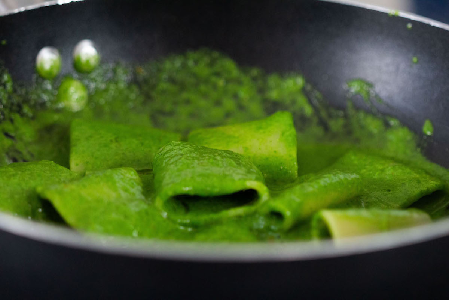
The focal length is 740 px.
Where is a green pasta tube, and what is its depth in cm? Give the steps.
Pixel: (108, 205)
Endpoints: (38, 188), (177, 227)
Size in the image = sqrt((177 - 38)^2 + (227 - 188)^2) = 144 px
Real size: about 4.9 cm
Depth = focal length * real size / size in the image = 740 * 4.9 / 144 = 25.2 cm
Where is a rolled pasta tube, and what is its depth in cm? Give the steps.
Pixel: (364, 221)
Endpoints: (312, 225), (429, 216)
Size in the image = sqrt((429 - 312)^2 + (225 - 216)^2) = 117 px
Real size: about 3.8 cm
Depth = focal length * real size / size in the image = 740 * 3.8 / 117 = 24.0 cm
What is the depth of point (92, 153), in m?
0.314
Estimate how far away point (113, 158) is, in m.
0.314
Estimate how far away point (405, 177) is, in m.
0.301
